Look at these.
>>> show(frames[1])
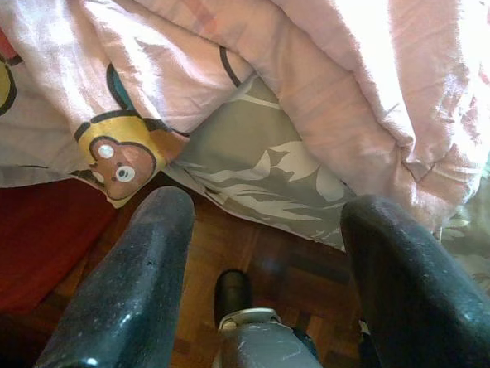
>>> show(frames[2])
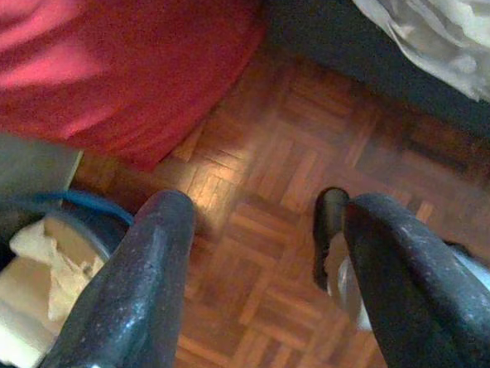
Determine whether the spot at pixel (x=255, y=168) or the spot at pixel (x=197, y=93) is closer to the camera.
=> spot at pixel (x=197, y=93)
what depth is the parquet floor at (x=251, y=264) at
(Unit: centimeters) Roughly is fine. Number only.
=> 65
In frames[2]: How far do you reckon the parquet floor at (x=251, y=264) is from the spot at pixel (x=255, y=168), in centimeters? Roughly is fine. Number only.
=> 19
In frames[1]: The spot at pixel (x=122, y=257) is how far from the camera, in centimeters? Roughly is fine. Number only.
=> 6
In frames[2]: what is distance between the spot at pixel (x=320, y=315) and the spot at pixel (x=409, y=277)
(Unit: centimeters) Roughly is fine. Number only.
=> 65
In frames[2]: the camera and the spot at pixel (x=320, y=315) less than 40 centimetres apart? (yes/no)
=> no
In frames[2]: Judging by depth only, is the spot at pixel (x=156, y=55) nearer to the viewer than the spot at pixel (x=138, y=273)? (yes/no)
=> no
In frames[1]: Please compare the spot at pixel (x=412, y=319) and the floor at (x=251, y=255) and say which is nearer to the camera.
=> spot at pixel (x=412, y=319)
